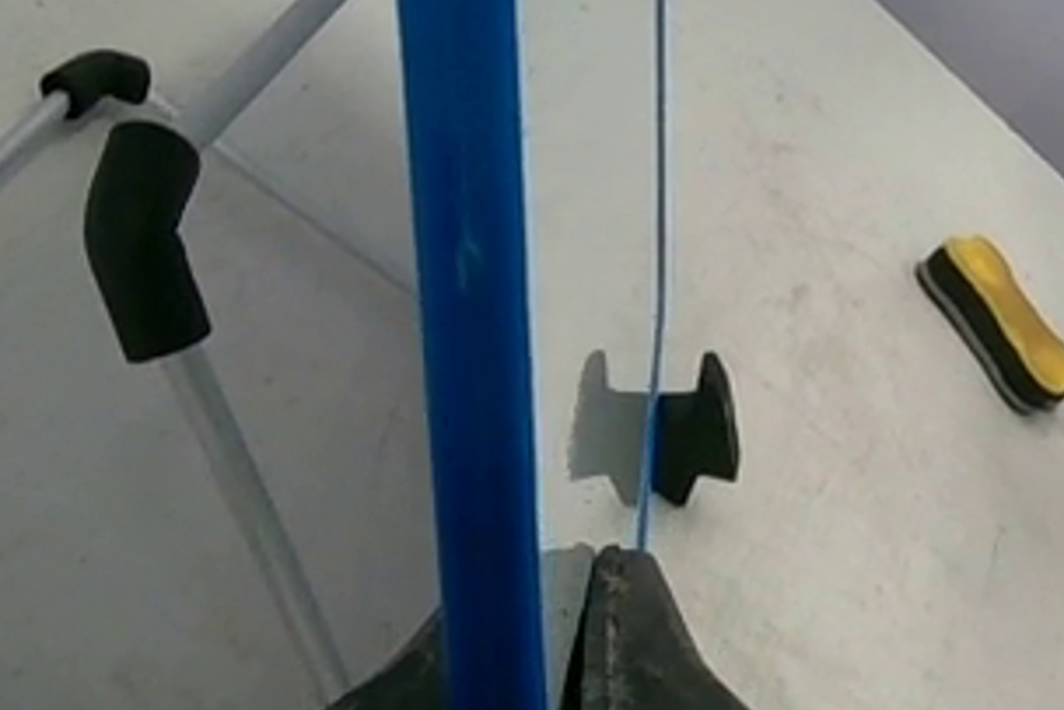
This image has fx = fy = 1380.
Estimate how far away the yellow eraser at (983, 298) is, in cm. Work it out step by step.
Actual size ≈ 7.4 cm
Edge pixels: (942, 242), (1059, 404)
Apparent size = √((1059 - 942)² + (404 - 242)²) = 200 px
Distance = focal length × actual size / apparent size = 1380 × 7.4 / 200 = 51.1 cm
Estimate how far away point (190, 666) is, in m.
0.236
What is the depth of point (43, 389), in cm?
25.0
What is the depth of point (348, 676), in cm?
25.4
